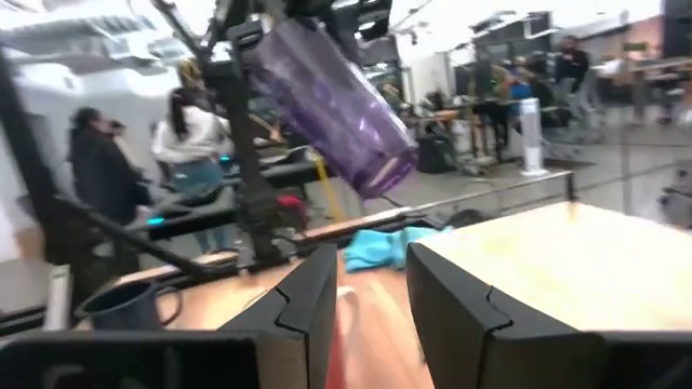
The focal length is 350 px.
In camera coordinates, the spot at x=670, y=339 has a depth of 3.6 cm.
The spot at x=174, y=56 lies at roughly 424.4 cm from the camera.
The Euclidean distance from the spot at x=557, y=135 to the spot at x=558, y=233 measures 435.6 cm.
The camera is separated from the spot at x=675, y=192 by 244.2 cm.
